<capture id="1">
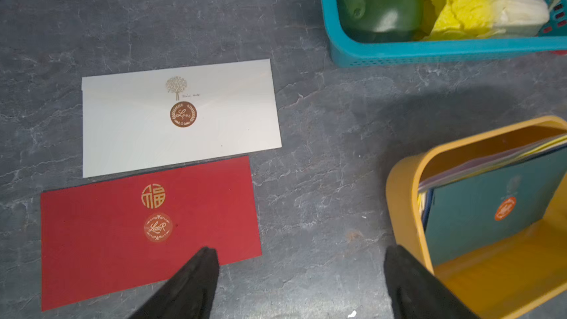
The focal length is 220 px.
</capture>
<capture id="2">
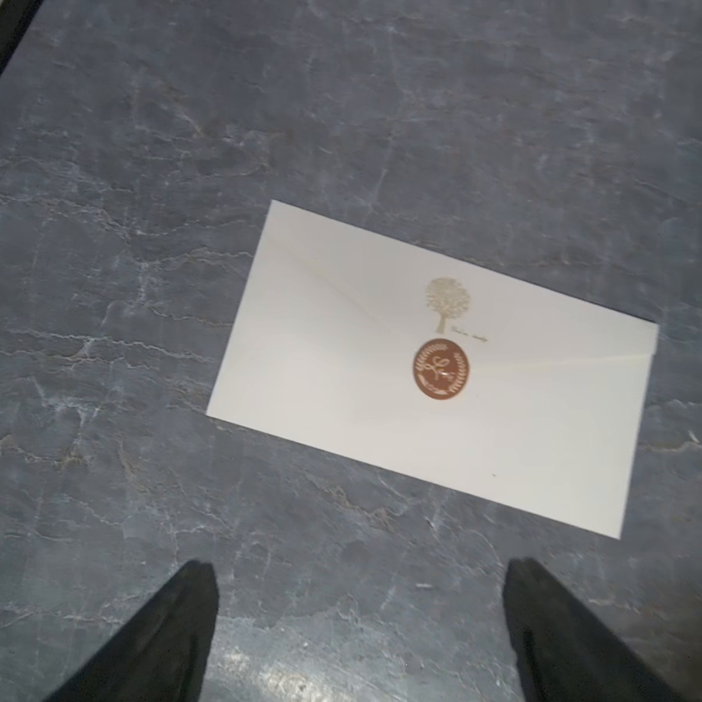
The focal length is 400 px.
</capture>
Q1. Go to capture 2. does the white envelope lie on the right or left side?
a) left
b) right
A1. b

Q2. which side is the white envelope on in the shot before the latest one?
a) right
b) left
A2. b

